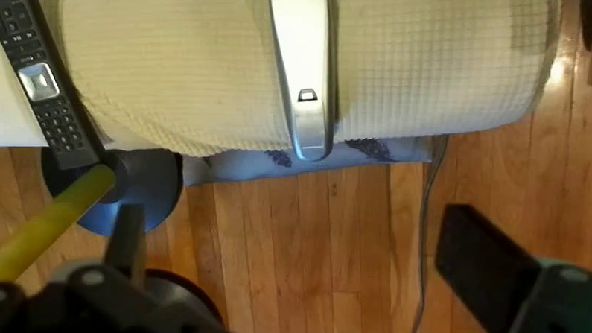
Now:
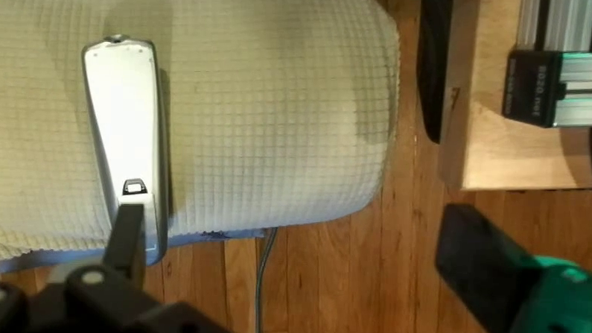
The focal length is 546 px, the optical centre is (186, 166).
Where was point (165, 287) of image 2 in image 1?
[330, 206]
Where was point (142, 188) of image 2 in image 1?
[313, 96]
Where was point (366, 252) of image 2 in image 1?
[547, 182]
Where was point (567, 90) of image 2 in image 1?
out of view
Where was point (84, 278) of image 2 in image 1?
on the gripper
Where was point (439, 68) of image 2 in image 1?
out of view
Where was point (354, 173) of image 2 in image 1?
[508, 84]
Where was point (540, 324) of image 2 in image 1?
on the gripper
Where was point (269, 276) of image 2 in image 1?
[436, 201]
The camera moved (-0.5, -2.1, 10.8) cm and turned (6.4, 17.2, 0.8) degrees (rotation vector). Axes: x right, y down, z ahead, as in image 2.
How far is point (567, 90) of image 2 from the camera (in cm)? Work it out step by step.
Same point in image 1: out of view, so can't triangulate
Estimated depth ≈ 27.2 cm
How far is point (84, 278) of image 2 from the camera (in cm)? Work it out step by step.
Same point in image 1: it moves with the camera, so can't triangulate
Estimated depth ≈ 11.4 cm
